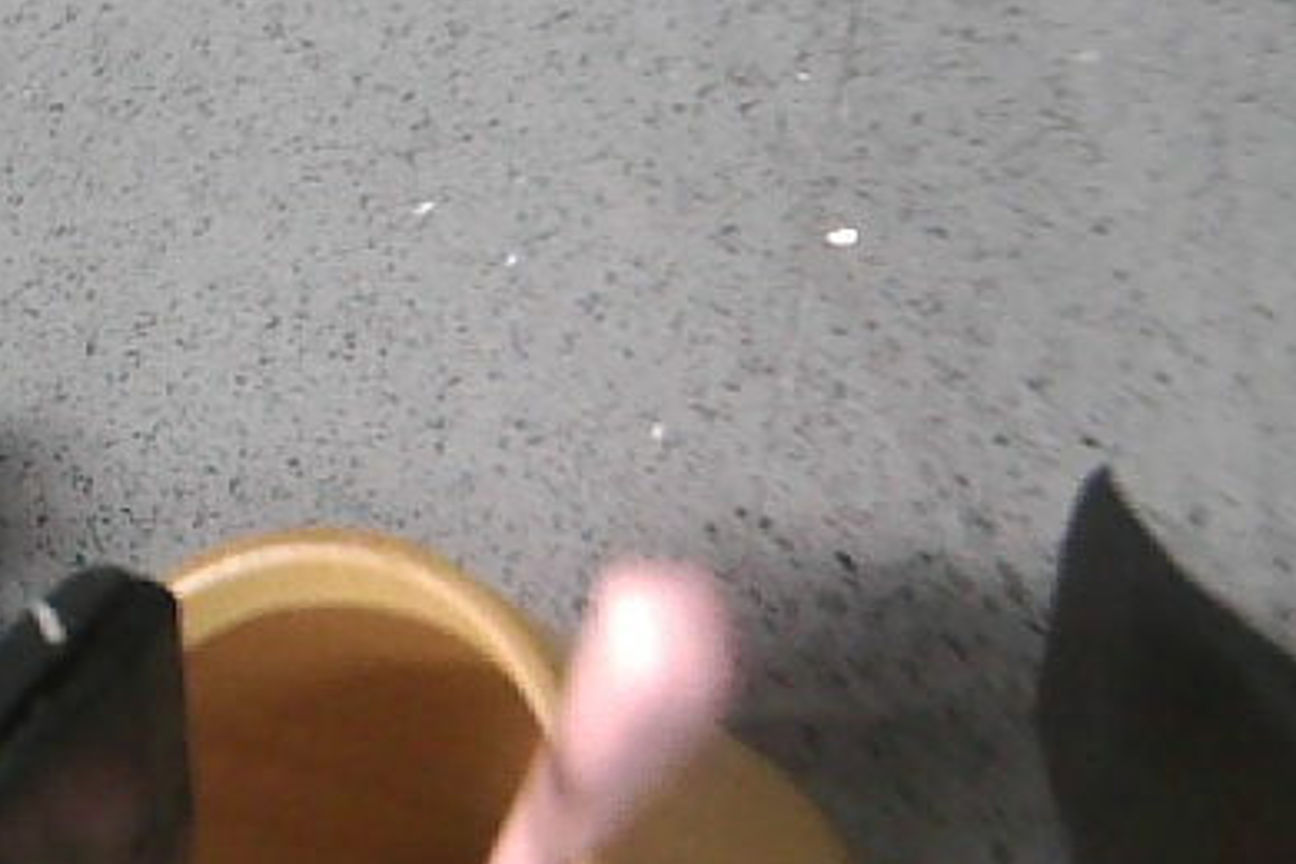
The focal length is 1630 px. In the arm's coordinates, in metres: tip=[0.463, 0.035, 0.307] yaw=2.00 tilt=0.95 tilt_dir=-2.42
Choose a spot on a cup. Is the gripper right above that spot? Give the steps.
Cup: pixel (370, 696)
Going straight down, the gripper lands at: (613, 673)
Offset right in the picture ≈ -0.074 m
Offset up in the picture ≈ 0.030 m
Picture right, in the arm's axes = (cos(yaw), sin(yaw)) = (cos(2.00), sin(2.00)) = (-0.416, 0.909)
Picture up, in the arm's axes = (-sin(yaw), cos(yaw)) = (-0.909, -0.416)
Move = offset right × picture right + offset up × picture up = -0.074 × (-0.416, 0.909) + 0.030 × (-0.909, -0.416) = (0.004, -0.080) m
Target = tip + move = (0.463, 0.035) + (0.004, -0.080) = (0.467, -0.045) m
Length of the move = √(0.004² + (-0.080)²) = 0.080 m
Lined up (within 0.02 m)? 0.080 ≥ 0.02, so no
